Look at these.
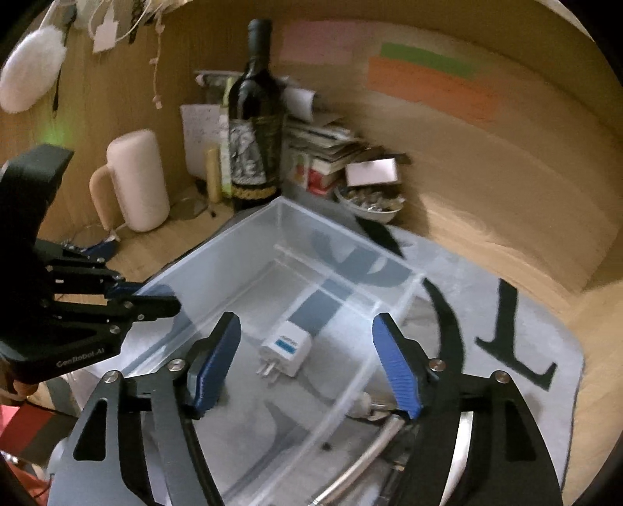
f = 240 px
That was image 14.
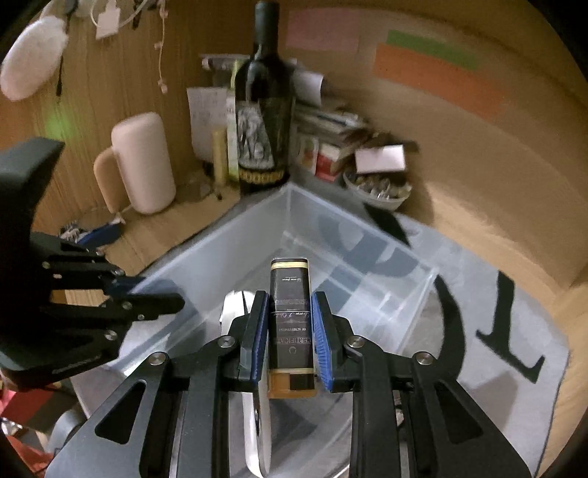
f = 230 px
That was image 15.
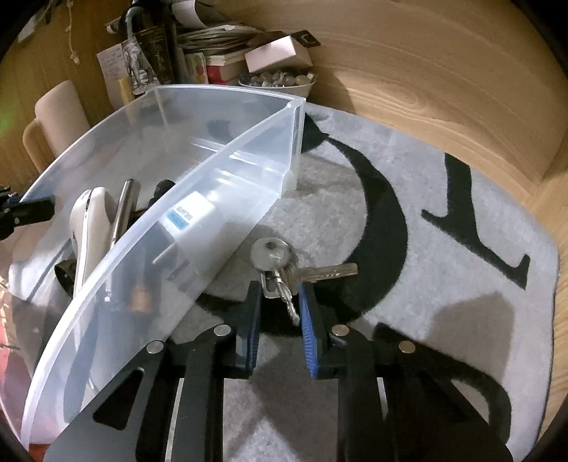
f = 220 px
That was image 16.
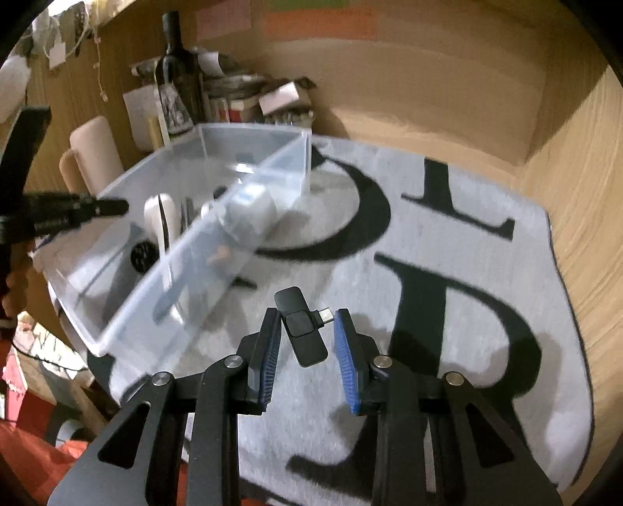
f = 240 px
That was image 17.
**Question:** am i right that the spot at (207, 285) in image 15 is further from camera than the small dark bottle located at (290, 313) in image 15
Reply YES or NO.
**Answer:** YES

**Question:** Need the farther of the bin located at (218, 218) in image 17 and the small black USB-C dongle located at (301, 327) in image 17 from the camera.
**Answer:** the bin

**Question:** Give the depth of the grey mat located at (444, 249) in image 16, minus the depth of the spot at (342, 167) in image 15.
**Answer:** -179 millimeters

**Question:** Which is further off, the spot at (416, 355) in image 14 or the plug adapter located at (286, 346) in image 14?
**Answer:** the plug adapter located at (286, 346) in image 14

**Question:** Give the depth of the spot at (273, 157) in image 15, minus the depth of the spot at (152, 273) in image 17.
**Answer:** 165 millimeters

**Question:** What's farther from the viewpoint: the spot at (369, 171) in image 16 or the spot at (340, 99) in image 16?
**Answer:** the spot at (340, 99) in image 16

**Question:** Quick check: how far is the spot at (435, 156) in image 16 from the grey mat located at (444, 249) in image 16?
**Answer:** 143 millimeters

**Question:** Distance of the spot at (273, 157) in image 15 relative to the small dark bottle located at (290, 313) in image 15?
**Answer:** 216 millimeters

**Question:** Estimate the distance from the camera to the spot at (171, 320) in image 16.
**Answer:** 106 millimeters

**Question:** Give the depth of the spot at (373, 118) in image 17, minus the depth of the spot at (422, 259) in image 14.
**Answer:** 66 millimeters

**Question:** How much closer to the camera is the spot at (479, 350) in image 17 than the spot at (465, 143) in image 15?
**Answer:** 98 millimeters

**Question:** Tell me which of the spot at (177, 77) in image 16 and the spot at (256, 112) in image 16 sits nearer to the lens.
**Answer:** the spot at (256, 112) in image 16

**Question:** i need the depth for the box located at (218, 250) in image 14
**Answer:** 201 millimeters

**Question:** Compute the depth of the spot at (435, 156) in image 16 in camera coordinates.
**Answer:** 208 millimeters

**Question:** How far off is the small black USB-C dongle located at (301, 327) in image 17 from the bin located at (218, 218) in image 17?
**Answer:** 86 millimeters

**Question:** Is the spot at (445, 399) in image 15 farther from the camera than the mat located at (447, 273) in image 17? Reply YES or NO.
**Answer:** NO

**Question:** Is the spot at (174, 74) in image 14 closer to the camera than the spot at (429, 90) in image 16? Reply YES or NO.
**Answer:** NO

